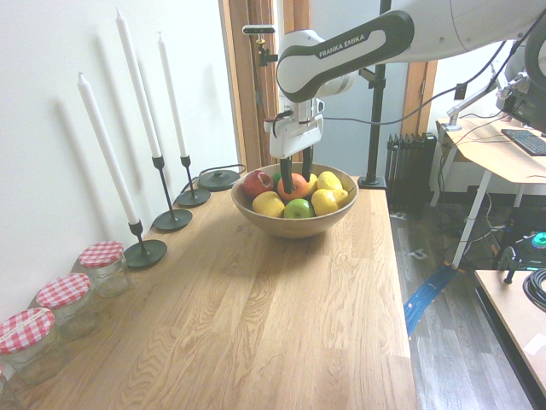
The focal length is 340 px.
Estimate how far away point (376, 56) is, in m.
0.515
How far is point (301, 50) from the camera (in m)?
0.584
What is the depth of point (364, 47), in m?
0.519
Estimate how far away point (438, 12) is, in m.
0.471
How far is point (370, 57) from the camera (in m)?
0.519
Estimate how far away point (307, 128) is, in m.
0.809
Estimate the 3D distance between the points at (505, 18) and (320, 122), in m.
0.452
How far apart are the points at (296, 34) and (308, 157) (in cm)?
28.8
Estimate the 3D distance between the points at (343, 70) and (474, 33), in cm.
18.6
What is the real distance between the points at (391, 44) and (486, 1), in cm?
12.2
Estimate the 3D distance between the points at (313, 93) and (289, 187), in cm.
26.1
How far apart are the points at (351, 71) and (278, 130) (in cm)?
21.3
